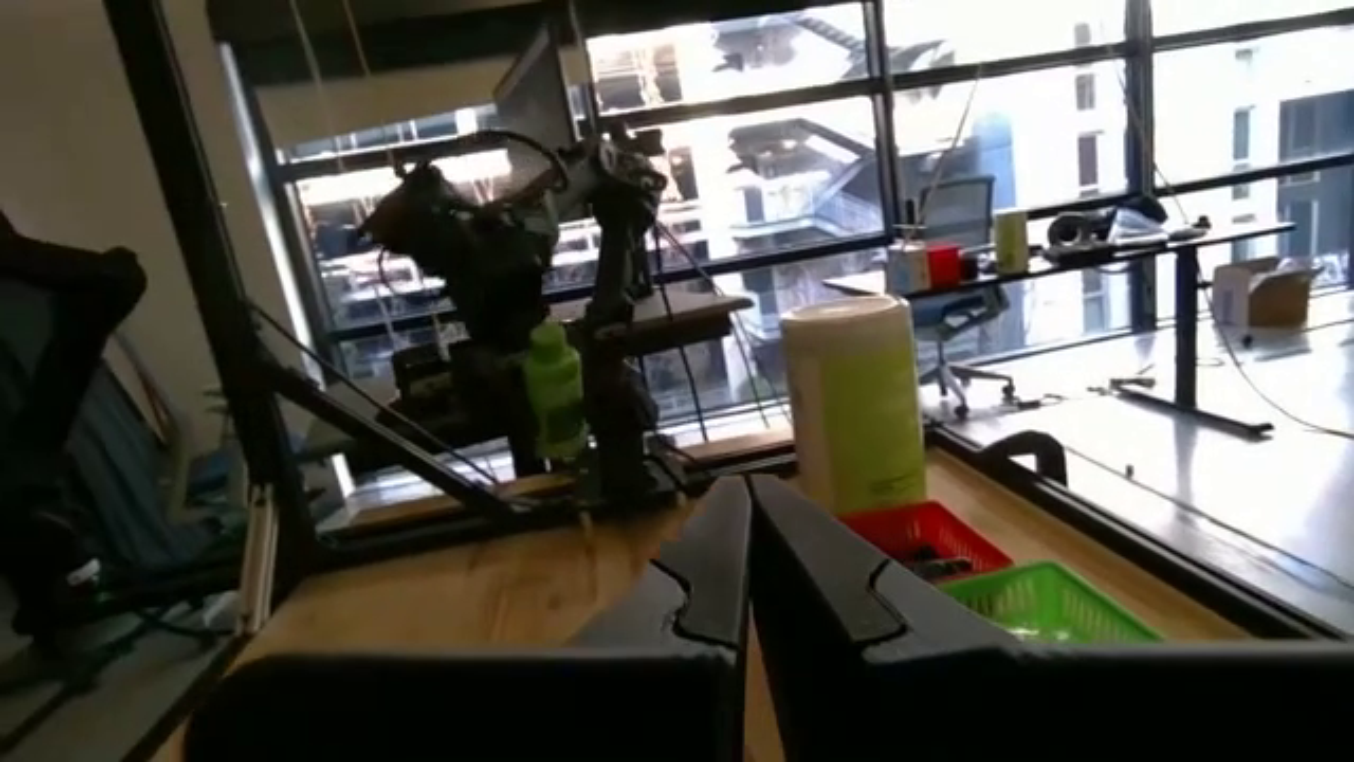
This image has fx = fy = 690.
<question>With the gripper opened to 60 mm, will the green Pert bottle fit between the fingers?
A) Yes B) No</question>
<answer>A</answer>
<question>How far away from the viewer does the green basket sit?
A) 854 mm B) 425 mm</question>
<answer>B</answer>
<question>distance from camera to the green Pert bottle?
A) 919 mm B) 500 mm</question>
<answer>B</answer>
<question>What's your best estimate of how long the green Pert bottle is?
A) 102 mm B) 67 mm C) 233 mm D) 154 mm</question>
<answer>A</answer>
